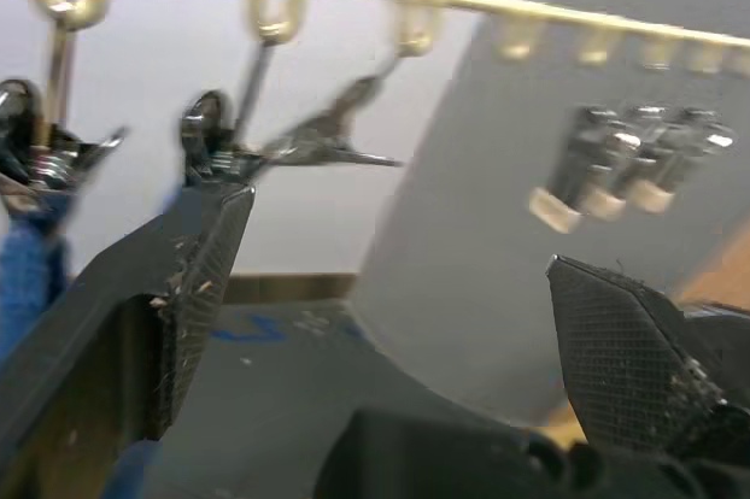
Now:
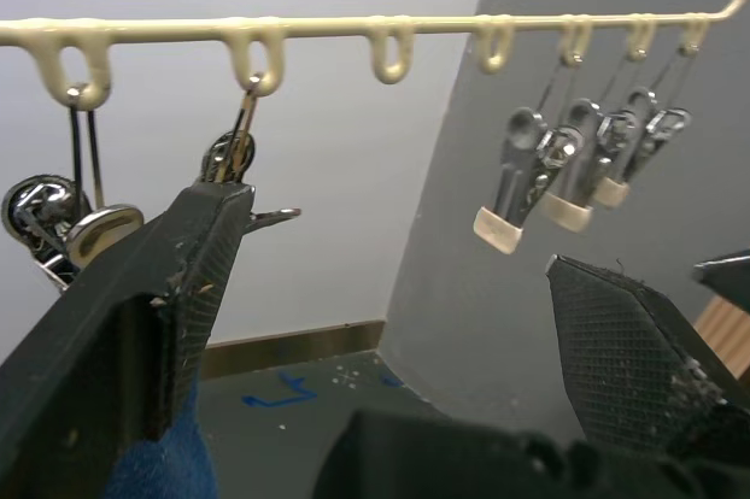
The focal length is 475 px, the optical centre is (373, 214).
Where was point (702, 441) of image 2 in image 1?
on the gripper
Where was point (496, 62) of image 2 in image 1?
moved
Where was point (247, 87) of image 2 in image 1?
moved
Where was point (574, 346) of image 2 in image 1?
on the gripper
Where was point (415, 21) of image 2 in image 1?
moved
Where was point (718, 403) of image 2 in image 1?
on the gripper
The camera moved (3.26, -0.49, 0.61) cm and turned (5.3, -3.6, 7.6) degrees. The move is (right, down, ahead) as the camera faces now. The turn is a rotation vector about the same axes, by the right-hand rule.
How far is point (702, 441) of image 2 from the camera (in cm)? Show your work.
Same point in image 1: it moves with the camera, so can't triangulate
Depth ≈ 6.4 cm
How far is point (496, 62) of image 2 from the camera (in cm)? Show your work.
Same point in image 1: it moved, so can't triangulate
Depth ≈ 15.5 cm
